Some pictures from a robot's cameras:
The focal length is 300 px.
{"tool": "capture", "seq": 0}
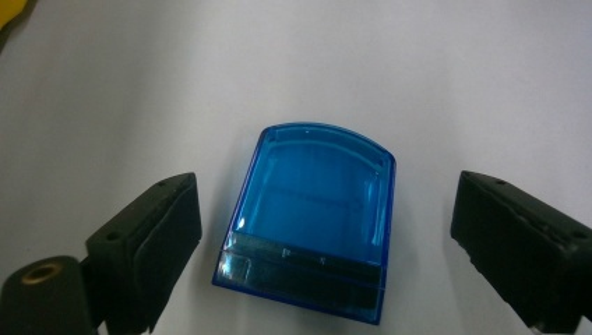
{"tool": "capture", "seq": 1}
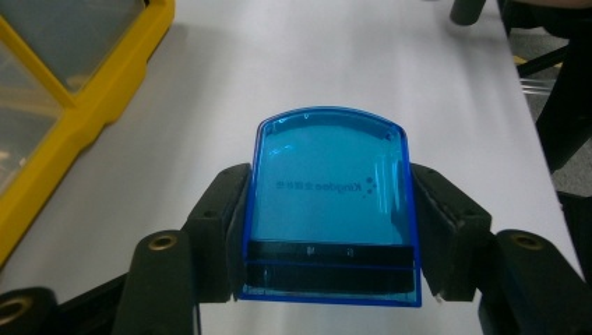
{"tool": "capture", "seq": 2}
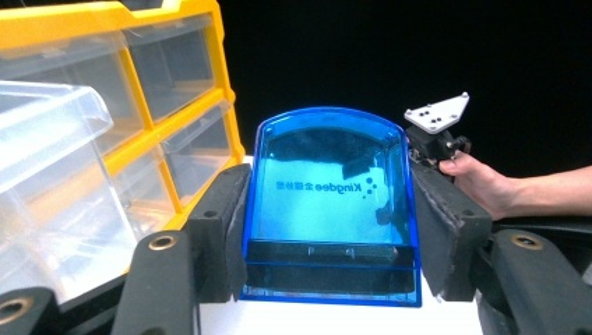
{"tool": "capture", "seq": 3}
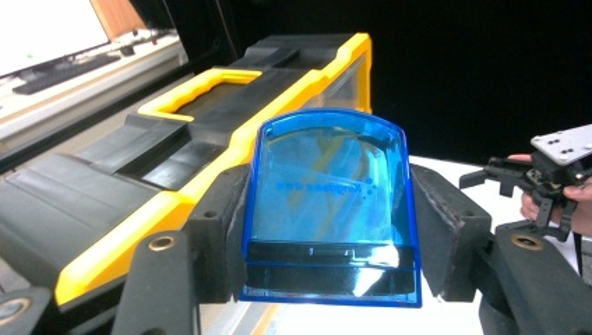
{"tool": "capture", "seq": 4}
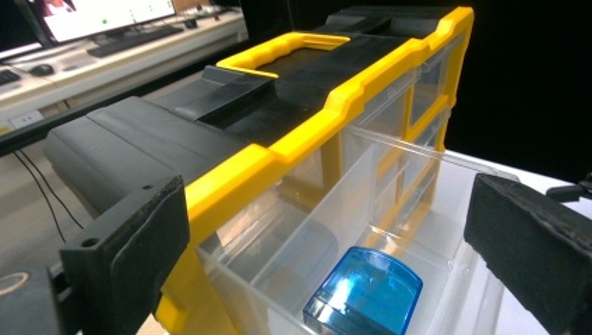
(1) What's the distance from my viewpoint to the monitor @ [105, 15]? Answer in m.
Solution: 1.403
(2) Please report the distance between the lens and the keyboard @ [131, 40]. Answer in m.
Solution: 1.350
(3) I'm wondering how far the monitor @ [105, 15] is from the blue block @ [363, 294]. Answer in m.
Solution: 1.727
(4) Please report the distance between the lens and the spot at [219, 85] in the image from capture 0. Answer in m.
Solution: 0.137
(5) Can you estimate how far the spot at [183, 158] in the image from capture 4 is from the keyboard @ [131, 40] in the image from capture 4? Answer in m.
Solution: 1.490
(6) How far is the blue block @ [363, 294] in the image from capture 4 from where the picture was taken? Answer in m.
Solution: 0.174
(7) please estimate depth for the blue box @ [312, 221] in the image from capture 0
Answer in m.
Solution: 0.099
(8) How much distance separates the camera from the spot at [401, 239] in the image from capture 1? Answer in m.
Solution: 0.077
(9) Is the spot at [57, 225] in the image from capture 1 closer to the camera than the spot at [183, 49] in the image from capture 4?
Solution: yes
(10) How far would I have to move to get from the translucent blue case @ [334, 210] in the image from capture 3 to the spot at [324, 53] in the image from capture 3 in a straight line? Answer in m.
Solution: 0.312
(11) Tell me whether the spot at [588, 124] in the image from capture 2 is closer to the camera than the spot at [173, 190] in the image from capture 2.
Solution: no
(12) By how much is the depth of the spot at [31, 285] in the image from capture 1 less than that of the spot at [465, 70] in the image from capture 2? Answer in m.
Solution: 0.450
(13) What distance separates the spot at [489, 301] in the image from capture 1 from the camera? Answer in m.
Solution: 0.066
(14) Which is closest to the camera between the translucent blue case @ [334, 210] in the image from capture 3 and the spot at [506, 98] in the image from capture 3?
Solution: translucent blue case @ [334, 210] in the image from capture 3
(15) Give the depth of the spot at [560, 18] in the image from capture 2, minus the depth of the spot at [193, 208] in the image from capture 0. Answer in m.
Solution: 0.449
